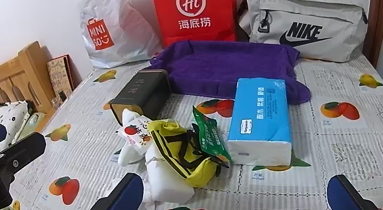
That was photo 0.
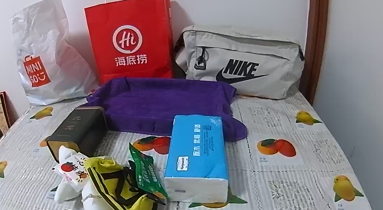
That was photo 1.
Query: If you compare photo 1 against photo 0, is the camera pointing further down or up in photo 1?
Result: up
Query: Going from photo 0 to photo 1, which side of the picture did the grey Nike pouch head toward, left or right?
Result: left
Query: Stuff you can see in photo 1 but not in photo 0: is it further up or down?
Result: up
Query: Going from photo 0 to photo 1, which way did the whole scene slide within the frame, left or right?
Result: left
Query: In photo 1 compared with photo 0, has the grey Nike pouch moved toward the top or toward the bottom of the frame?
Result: toward the bottom
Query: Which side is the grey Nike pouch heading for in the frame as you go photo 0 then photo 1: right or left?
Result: left
